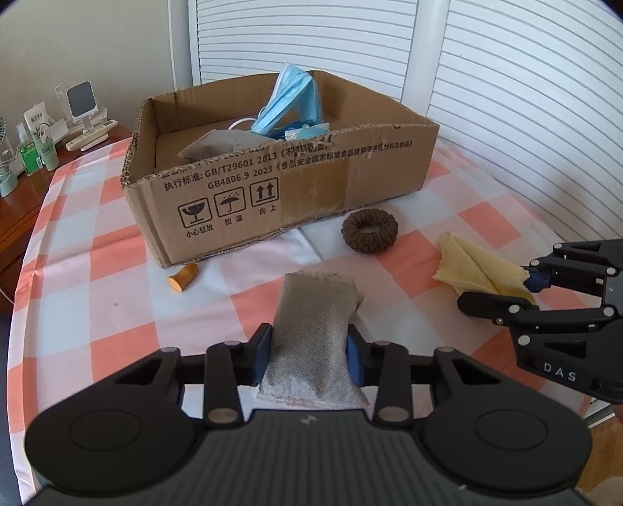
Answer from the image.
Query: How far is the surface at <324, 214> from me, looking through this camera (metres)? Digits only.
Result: 0.236
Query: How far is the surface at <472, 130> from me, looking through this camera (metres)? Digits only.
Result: 0.385
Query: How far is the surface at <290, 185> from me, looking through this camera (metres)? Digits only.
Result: 0.198
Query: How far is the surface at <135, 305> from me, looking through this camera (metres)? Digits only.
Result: 0.180
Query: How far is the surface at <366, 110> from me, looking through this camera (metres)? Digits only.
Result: 0.308
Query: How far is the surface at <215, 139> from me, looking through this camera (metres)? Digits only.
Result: 0.260
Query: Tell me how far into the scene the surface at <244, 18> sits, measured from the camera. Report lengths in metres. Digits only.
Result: 0.540
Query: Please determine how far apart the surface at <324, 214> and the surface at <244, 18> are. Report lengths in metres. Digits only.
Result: 0.688
